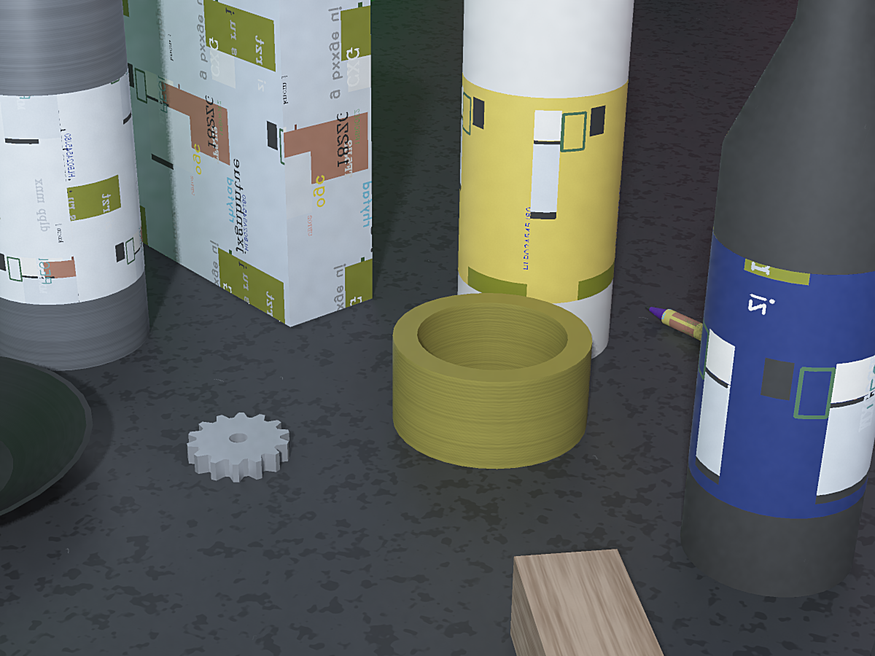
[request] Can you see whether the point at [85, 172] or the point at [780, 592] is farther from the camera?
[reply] the point at [85, 172]
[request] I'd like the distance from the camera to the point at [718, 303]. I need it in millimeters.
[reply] about 573 mm
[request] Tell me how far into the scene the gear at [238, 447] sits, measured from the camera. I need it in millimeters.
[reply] about 690 mm
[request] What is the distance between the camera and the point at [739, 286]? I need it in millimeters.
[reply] about 558 mm
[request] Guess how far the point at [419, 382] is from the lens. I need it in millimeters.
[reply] about 691 mm
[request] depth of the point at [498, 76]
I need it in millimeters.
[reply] about 724 mm
